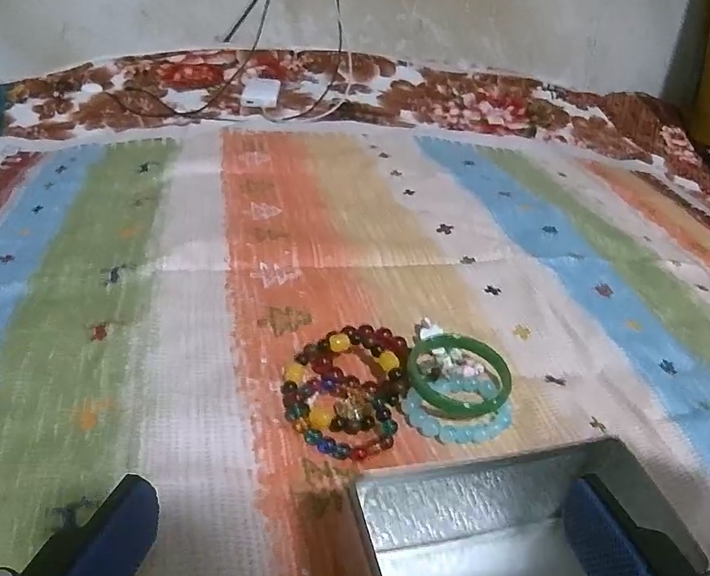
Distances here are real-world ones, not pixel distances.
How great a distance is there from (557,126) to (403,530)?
1.039 m

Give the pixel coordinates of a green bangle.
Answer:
(460,374)

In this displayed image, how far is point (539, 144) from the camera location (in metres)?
0.930

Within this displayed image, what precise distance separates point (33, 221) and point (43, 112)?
444mm

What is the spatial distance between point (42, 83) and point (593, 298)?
1.077m

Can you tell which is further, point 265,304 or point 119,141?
point 119,141

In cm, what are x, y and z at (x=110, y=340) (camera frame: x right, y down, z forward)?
(-17.9, 3.4, 33.1)

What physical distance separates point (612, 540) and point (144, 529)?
0.099m

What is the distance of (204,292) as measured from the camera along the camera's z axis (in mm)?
395

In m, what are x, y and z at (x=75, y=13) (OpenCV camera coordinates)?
(-0.611, -0.628, 0.855)

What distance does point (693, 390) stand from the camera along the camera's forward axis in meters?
0.358

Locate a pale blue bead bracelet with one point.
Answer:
[459,430]

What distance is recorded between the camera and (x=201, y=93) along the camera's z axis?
888 millimetres

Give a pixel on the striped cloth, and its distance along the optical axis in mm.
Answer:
(159, 374), 310 mm

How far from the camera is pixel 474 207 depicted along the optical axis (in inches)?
23.78

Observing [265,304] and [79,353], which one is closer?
[79,353]

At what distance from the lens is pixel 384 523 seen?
0.680 feet

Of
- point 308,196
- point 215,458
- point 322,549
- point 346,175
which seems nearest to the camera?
point 322,549

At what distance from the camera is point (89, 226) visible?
1.553 feet

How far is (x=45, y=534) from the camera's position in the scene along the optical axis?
0.638 feet
